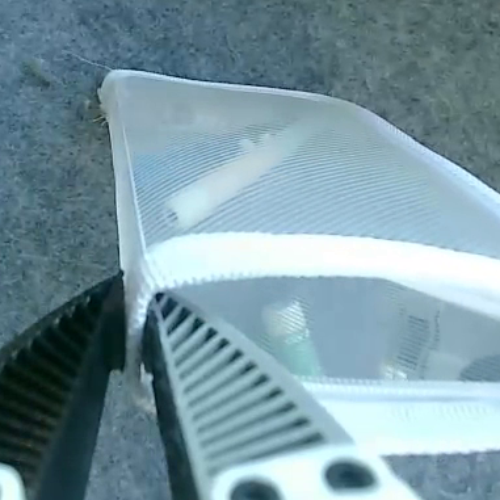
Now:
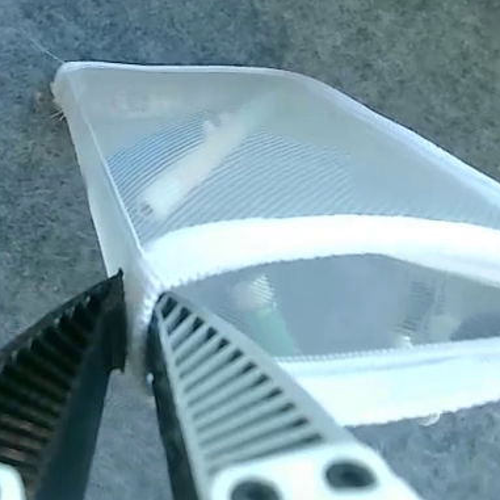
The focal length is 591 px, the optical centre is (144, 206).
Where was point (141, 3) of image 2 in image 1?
[195, 20]
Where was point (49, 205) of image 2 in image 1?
[89, 212]
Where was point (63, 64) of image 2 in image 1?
[111, 72]
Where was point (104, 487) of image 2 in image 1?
[123, 499]
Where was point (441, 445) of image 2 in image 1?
[458, 487]
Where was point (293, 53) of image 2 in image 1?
[342, 81]
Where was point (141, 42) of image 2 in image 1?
[192, 59]
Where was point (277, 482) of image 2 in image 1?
on the gripper
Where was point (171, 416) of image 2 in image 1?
on the gripper
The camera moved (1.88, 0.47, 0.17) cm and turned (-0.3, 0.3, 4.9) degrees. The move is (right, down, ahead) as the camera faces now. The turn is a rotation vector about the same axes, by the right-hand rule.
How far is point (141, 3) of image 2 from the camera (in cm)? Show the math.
Match in image 1: (195, 20)
Lens distortion: small
Without the rotation = (195, 20) rotated by (0.3, -0.3, -4.9) degrees = (176, 13)
Parallax in x = 176 - 141 = 35 px
Pixels from centre = 176 - 144 = 32 px
Depth = (focal length · move right - pixels from centre · move ahead) / parallax = (591 · 1.88 - 32 · 0.17) / 35 = (1111.08 - 5.44) / 35 = 1105.64 / 35 = 31.6 cm
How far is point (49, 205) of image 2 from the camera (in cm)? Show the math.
Match in image 1: (89, 212)
Lens distortion: small
Without the rotation = (89, 212) rotated by (0.3, -0.3, -4.9) degrees = (86, 214)
Parallax in x = 86 - 49 = 37 px
Pixels from centre = 86 - 144 = -58 px
Depth = (focal length · move right - pixels from centre · move ahead) / parallax = (591 · 1.88 - (-58) · 0.17) / 37 = (1111.08 - (-9.86)) / 37 = 1120.94 / 37 = 30.3 cm
